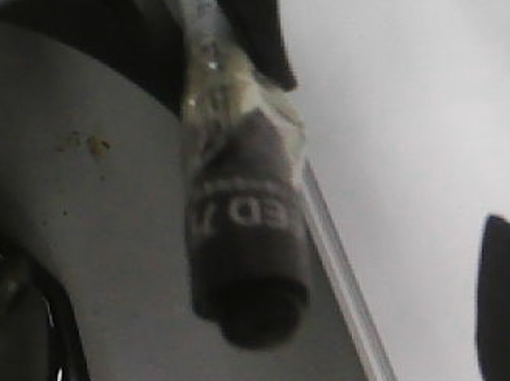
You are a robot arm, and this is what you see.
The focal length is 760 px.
How far away is the cap from the hand's fingertips?
Answer:
0.4 cm
